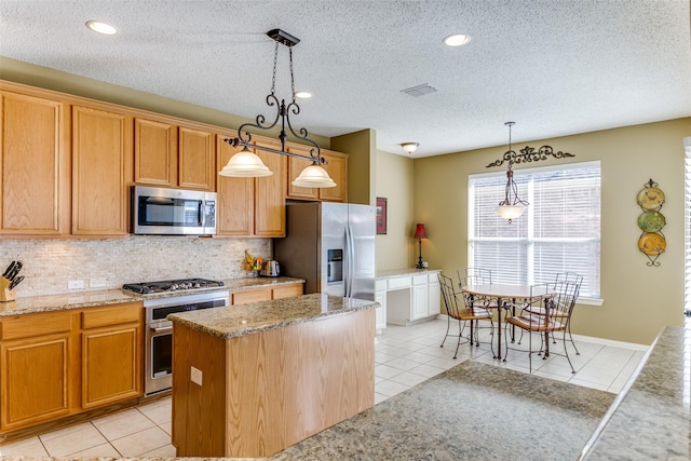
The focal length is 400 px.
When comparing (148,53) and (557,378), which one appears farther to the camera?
(557,378)

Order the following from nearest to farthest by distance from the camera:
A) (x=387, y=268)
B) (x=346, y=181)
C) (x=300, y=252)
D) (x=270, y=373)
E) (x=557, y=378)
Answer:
(x=270, y=373) → (x=557, y=378) → (x=300, y=252) → (x=346, y=181) → (x=387, y=268)

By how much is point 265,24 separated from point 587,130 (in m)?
4.38

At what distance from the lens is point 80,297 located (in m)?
3.15

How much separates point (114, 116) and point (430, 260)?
5094mm

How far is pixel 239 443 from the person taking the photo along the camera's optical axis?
82.7 inches

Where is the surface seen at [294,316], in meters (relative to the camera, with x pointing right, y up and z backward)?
(-0.30, -0.51, -2.38)

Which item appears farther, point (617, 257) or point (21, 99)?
point (617, 257)

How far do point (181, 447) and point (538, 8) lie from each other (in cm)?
333

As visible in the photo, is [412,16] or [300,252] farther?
[300,252]

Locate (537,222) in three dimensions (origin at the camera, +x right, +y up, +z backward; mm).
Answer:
(2728, 108, -5738)

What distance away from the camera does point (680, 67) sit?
317 cm

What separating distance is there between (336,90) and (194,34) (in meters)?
1.40

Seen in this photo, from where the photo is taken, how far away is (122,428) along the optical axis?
9.75 ft

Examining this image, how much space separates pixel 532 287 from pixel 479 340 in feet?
3.34

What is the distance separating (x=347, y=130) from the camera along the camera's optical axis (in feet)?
17.1

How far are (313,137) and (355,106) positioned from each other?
1.33m

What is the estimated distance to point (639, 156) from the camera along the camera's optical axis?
481 centimetres

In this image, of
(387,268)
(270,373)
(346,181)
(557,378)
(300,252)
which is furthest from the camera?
(387,268)

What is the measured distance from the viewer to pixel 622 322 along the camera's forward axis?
4.94 meters

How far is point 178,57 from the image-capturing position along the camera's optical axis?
3.08 meters

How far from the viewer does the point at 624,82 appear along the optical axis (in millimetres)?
3480

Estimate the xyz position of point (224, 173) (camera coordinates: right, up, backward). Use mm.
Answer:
(-787, 371, -2613)
